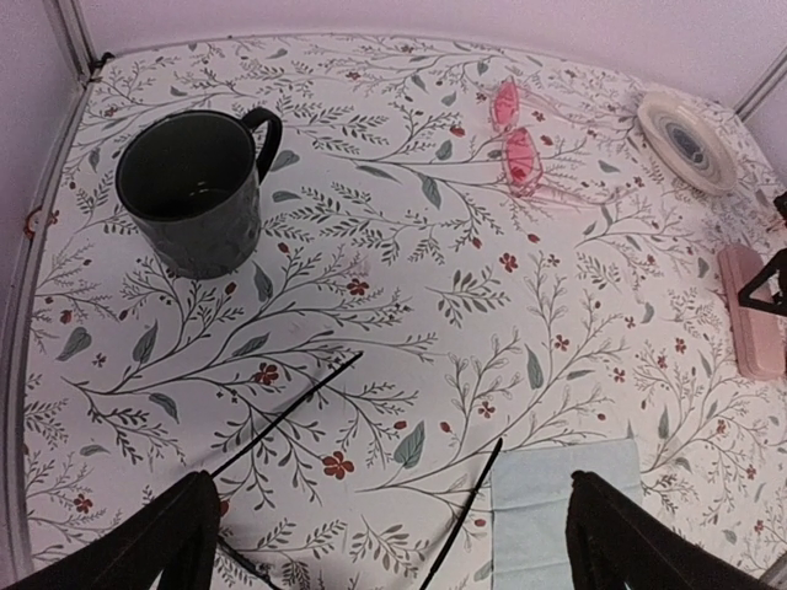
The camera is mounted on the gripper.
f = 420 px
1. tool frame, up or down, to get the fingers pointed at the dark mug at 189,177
Move up.
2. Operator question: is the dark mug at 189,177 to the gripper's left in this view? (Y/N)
Y
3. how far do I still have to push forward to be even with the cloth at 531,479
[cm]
Estimated 11.9 centimetres.
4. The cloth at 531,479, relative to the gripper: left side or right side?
Right!
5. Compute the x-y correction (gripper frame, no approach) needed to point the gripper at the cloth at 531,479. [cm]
The gripper should go 10.0 centimetres right and 14.8 centimetres down.
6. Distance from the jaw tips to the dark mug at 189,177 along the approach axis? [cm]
22.2 centimetres ahead.
